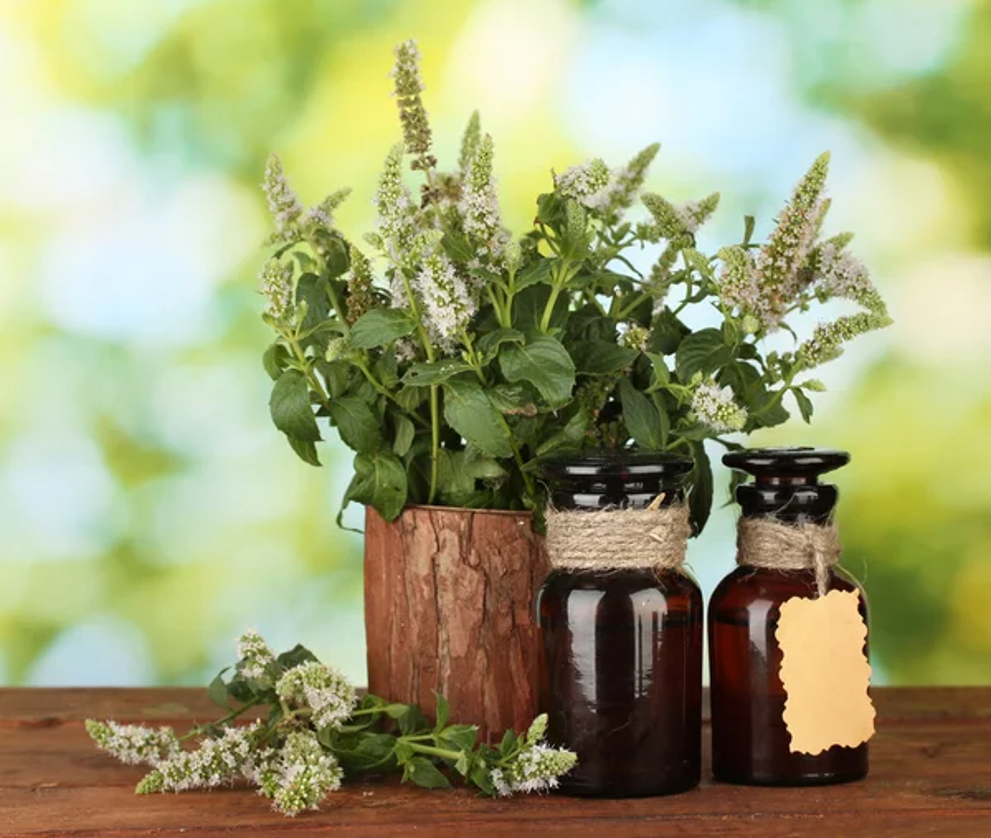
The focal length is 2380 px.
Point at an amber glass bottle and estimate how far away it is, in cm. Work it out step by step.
Pixel: (623, 645)
Edges: (610, 457), (633, 794)
Size in the image = √((633 - 610)² + (794 - 457)²) = 338 px
True size ≈ 10.7 cm
Depth = focal length · true size / size in the image = 2380 · 10.7 / 338 = 75.3 cm
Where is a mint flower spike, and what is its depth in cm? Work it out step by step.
Pixel: (791, 243)
Edges: (765, 324), (821, 154)
Size in the image = √((821 - 765)² + (324 - 154)²) = 179 px
True size ≈ 5.8 cm
Depth = focal length · true size / size in the image = 2380 · 5.8 / 179 = 77.1 cm
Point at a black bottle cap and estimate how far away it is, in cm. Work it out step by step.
Pixel: (613, 478)
Edges: (544, 478), (691, 470)
Size in the image = √((691 - 544)² + (478 - 470)²) = 147 px
True size ≈ 4.7 cm
Depth = focal length · true size / size in the image = 2380 · 4.7 / 147 = 76.1 cm
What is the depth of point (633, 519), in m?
0.754
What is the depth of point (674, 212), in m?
0.814
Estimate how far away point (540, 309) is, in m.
0.796
